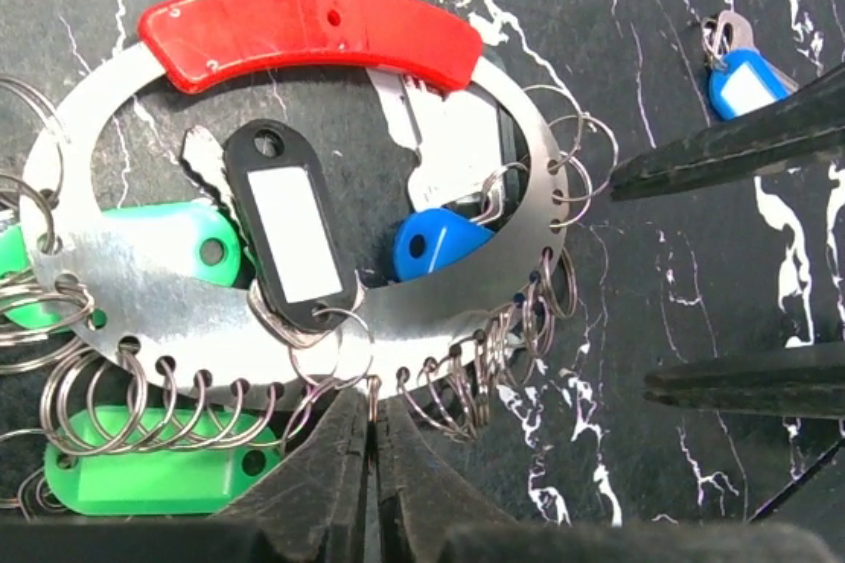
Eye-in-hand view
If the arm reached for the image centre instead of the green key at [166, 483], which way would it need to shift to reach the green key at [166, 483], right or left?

Left.

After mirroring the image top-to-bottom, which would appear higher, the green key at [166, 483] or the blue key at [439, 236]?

The green key.

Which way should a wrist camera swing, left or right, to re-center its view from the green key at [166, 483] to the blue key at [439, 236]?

Right.

